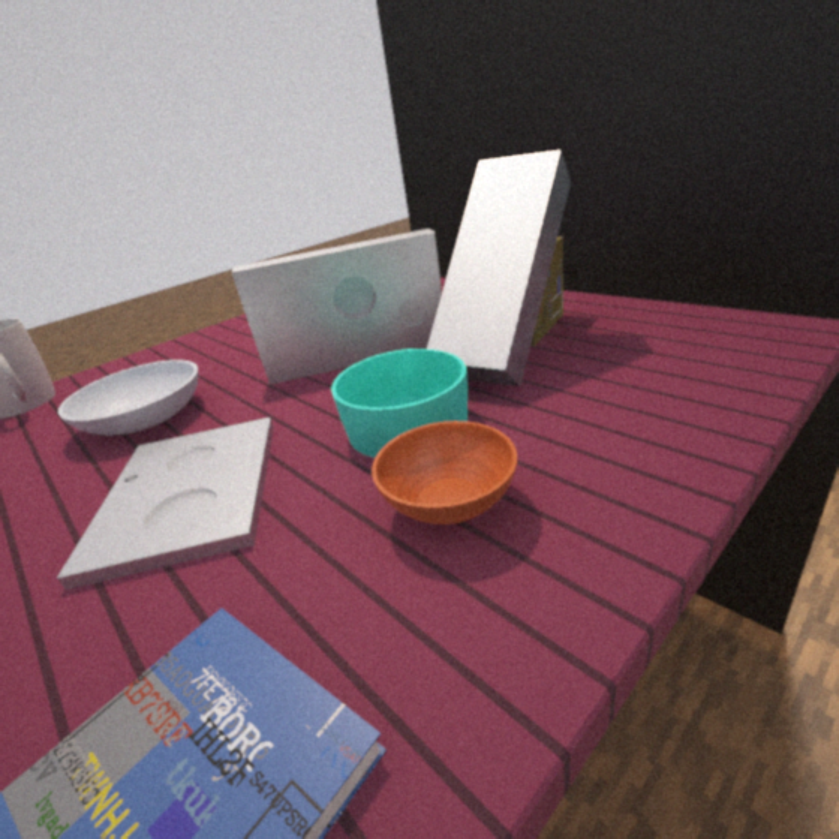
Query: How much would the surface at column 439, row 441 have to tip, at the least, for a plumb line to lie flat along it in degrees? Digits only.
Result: 27
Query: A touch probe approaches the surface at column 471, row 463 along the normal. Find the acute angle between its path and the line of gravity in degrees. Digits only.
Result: 45
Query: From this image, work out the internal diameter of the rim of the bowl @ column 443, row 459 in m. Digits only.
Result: 0.088
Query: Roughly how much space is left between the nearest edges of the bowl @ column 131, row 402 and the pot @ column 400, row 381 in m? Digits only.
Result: 0.177
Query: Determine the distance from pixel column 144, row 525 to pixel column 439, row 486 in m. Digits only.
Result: 0.209
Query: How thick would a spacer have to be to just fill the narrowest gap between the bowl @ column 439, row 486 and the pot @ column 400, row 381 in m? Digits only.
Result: 0.015
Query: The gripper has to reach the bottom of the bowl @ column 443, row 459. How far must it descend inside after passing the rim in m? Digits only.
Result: 0.032
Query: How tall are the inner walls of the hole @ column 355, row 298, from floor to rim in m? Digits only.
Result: 0.020
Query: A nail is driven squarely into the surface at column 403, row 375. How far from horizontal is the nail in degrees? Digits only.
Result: 5
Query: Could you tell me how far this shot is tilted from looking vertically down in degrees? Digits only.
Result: 60
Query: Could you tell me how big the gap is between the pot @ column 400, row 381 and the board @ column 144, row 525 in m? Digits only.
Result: 0.068
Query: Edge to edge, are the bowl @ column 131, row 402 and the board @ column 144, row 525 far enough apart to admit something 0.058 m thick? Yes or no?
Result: no
